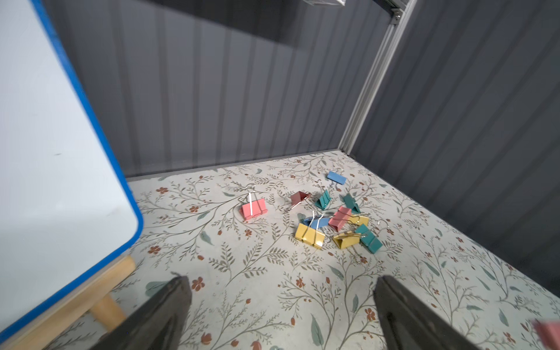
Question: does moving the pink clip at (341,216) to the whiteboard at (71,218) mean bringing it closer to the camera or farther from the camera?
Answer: Closer

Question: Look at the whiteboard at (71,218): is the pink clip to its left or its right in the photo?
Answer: Right

